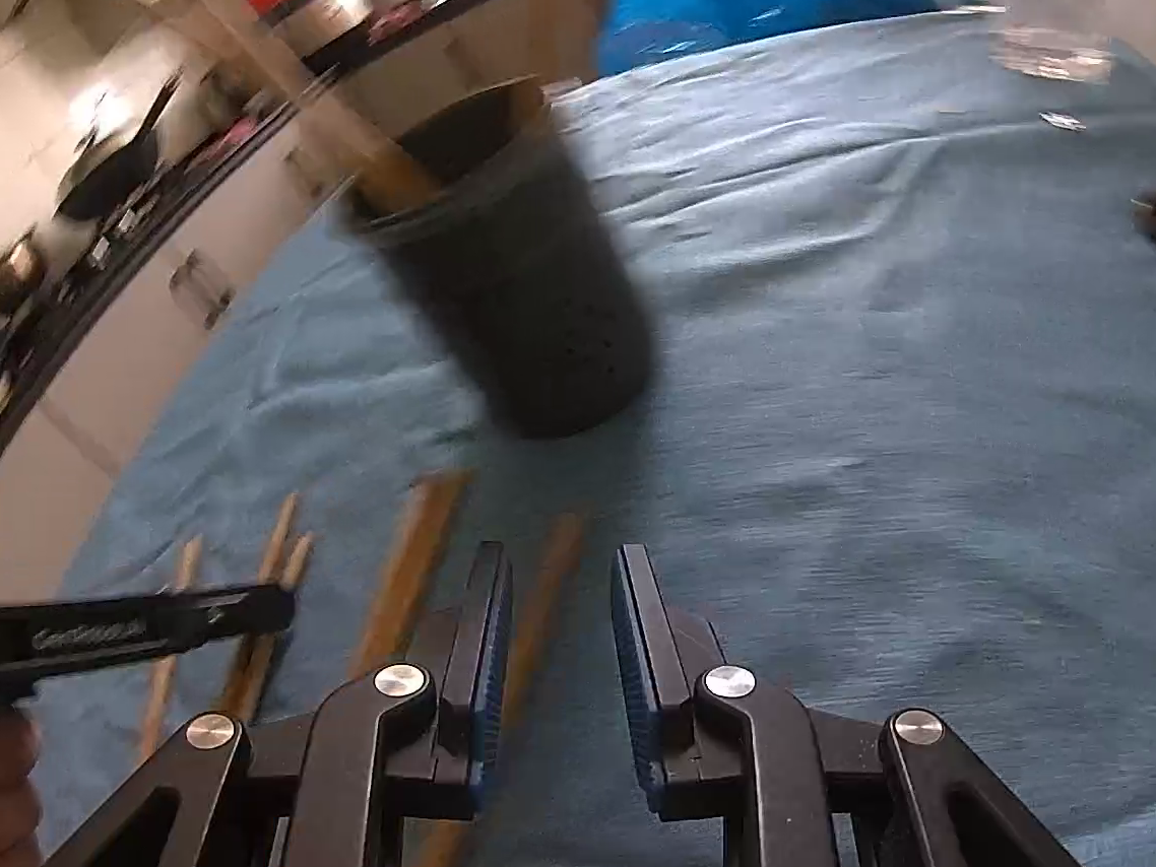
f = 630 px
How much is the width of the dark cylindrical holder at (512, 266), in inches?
2.4 in
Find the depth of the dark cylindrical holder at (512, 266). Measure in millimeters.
168 mm
